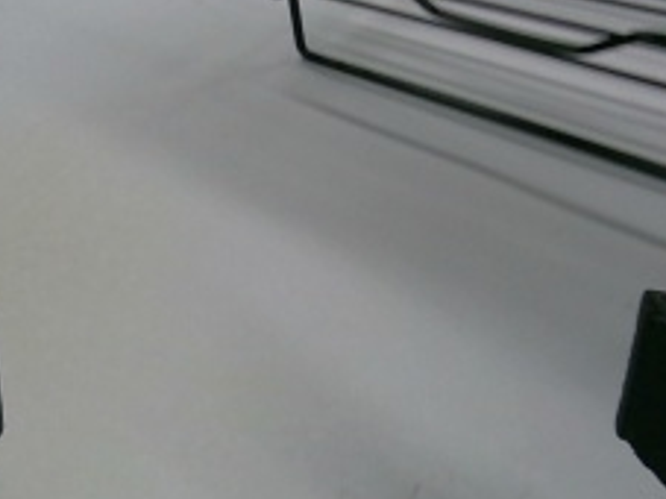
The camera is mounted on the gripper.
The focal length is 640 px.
Could you estimate how far the spot at <353, 476> is from the camera? Give it in inches. Roughly is fine.
Answer: 6 inches.
From where the camera is, is the spot at <13, 297> the more distant one compared to the spot at <165, 42>?
Answer: Nope.
Could you estimate how far the spot at <629, 95> is from the camera? Give it in inches. Roughly is fine.
Answer: 10 inches.
Check which of the spot at <189, 365> and the spot at <159, 168> is farther from the camera.
Answer: The spot at <159, 168>.
How far away from the viewer does the spot at <626, 248> sit? Give it in inches. Roughly is fine.
Answer: 8 inches.
Work out how far the spot at <629, 95> is from the spot at <626, 248>. Give it in inches. Roughly is fine.
Answer: 3 inches.
Can you measure the spot at <165, 42> to the spot at <13, 297>? Give it in inches. Roughly is fine.
Answer: 6 inches.
